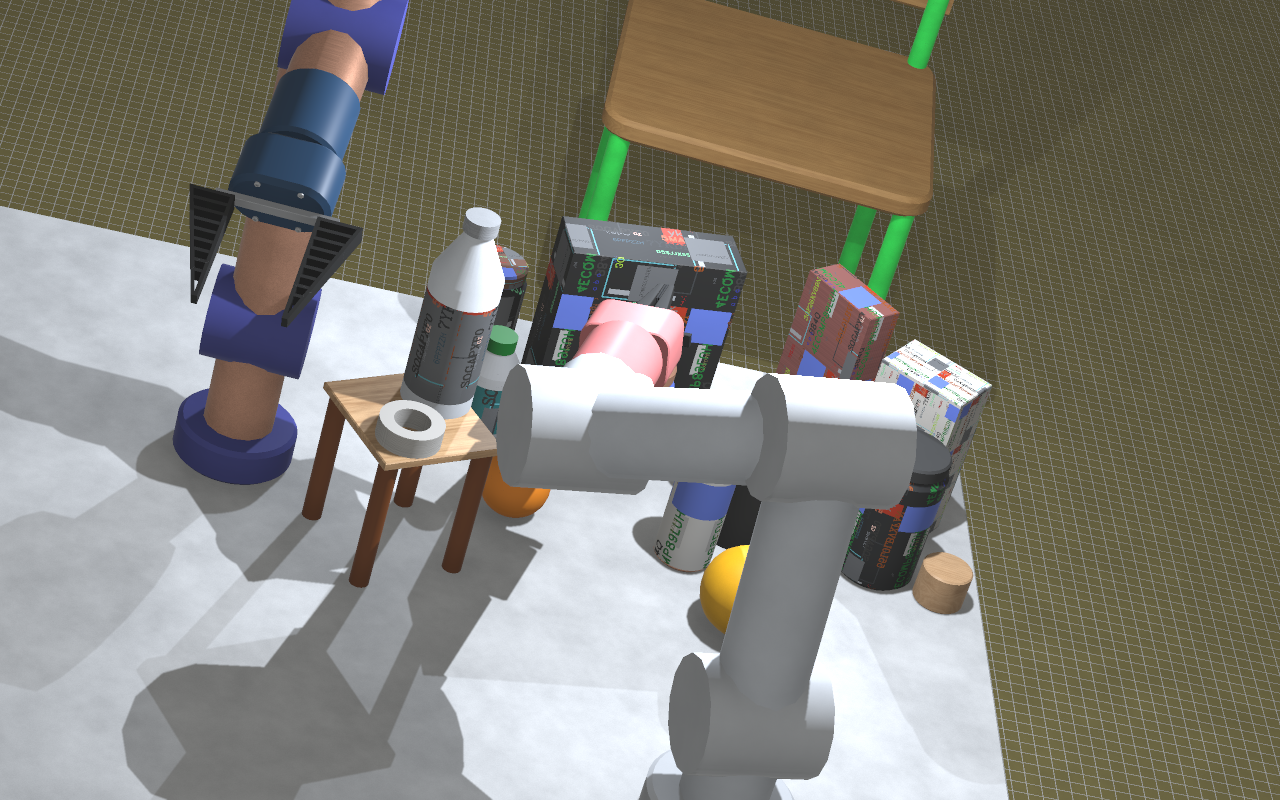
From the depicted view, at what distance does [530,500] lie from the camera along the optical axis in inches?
107.25

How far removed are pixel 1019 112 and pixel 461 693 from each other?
9.799ft

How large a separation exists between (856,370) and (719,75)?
1301 millimetres

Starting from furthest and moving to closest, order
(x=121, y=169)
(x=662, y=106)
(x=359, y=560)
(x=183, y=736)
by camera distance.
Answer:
(x=121, y=169) → (x=662, y=106) → (x=359, y=560) → (x=183, y=736)

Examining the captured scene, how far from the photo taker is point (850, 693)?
2.668 metres

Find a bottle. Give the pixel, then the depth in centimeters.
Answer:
(456, 319), 255.4 centimeters

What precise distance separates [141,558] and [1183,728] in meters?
1.795

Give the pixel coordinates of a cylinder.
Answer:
[942, 583]

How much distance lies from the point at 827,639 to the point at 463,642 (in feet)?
1.121

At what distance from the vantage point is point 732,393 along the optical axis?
7.648 feet

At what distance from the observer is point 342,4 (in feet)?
7.963

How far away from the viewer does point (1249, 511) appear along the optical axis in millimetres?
4428

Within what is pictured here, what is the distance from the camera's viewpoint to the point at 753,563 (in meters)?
2.337

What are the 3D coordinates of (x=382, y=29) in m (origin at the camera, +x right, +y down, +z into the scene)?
(-0.203, -0.292, 2.429)

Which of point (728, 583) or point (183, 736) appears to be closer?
point (183, 736)

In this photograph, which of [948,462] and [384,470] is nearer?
[384,470]

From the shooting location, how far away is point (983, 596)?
4081 millimetres

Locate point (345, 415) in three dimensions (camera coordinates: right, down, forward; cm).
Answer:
(-24.7, 1.3, 258.6)

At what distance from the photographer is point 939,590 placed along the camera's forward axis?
9.139ft
